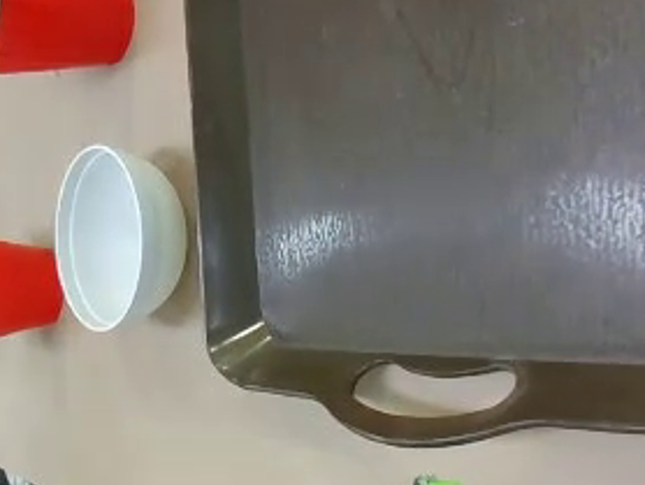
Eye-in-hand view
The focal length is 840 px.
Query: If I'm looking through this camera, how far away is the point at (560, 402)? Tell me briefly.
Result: About 29.5 centimeters.
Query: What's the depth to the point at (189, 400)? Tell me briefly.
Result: 50.6 centimeters or so.
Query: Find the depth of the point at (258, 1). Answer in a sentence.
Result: The camera is 43.9 centimeters from the point at (258, 1).
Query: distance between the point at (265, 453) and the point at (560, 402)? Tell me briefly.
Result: ~20.3 centimeters
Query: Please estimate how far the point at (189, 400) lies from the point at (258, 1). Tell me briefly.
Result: Around 24.1 centimeters.
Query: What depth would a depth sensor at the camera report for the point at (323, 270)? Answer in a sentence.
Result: That's 41.2 centimeters.
